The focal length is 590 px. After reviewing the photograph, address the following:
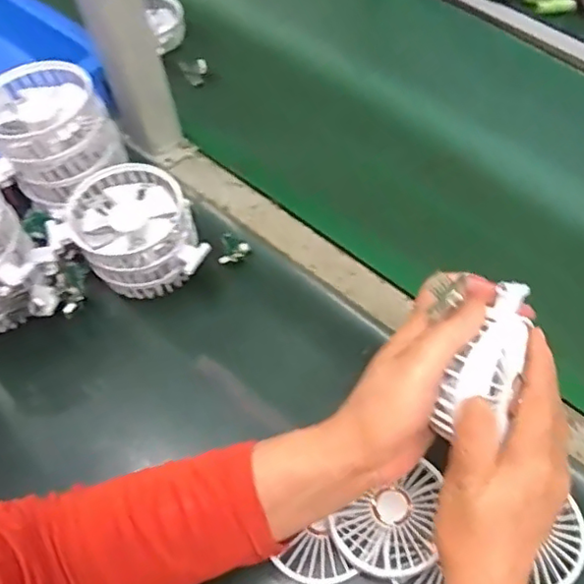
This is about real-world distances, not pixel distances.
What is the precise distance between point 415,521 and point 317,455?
123 millimetres

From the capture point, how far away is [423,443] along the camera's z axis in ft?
1.117

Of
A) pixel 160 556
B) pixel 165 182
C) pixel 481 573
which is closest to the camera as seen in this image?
pixel 481 573

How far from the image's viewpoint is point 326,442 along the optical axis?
1.094 ft

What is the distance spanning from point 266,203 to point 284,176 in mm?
76

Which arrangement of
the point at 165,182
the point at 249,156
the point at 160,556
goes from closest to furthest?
the point at 160,556
the point at 165,182
the point at 249,156

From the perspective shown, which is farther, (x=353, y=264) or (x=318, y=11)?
(x=318, y=11)

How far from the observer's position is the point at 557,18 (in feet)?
2.419

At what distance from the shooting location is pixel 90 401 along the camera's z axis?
51.9cm

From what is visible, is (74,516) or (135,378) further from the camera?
(135,378)

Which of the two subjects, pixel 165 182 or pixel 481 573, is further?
pixel 165 182

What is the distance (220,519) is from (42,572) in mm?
95

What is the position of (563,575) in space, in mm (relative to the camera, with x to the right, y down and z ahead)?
(186, 194, 380)

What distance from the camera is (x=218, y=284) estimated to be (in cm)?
55.3

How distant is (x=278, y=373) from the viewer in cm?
51.1

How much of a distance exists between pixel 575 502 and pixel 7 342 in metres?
0.473

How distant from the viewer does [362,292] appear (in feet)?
1.748

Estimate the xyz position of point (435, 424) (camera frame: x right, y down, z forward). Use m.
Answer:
(0.083, 0.077, 0.331)

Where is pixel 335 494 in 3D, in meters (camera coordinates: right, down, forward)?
(0.027, 0.117, 0.339)

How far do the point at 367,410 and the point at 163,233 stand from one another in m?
0.253

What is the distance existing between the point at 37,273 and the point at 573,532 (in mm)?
462

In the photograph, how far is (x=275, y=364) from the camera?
20.29 inches

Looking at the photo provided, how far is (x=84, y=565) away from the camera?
0.341 m
